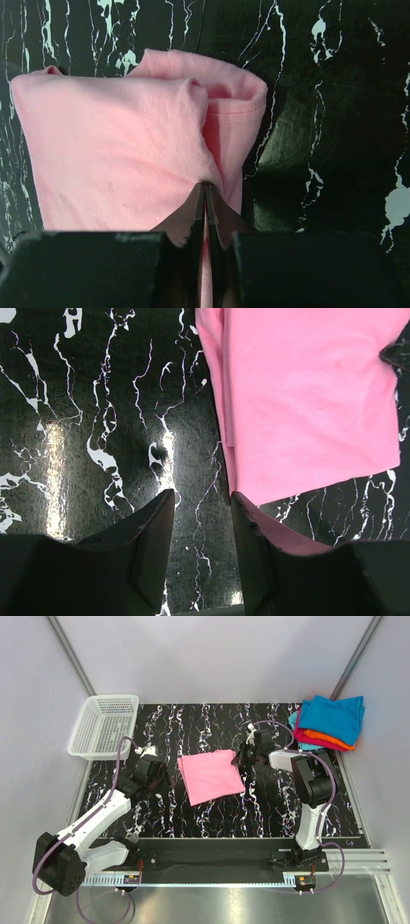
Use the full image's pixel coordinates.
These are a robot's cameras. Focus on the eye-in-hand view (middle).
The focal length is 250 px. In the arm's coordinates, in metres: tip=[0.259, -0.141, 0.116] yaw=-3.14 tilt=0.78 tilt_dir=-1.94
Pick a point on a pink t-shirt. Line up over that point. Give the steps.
Pink t-shirt: at (307, 398)
Spot straight below the gripper: (167, 467)
Gap right in the picture ≈ 0.145 m
Gap up in the picture ≈ 0.072 m
Picture right, in the arm's axes = (cos(yaw), sin(yaw)) = (cos(-3.14), sin(-3.14)) = (-1.000, -0.002)
Picture up, in the arm's axes = (-sin(yaw), cos(yaw)) = (0.002, -1.000)
Move = gap right × picture right + gap up × picture up = 0.145 × (-1.000, -0.002) + 0.072 × (0.002, -1.000) = (-0.145, -0.072) m
New position = tip + move = (0.259, -0.141) + (-0.145, -0.072) = (0.114, -0.213) m
Length of the move = √((-0.145)² + (-0.072)²) = 0.162 m
Lined up already (within 0.02 m)? 0.162 ≥ 0.02, so no
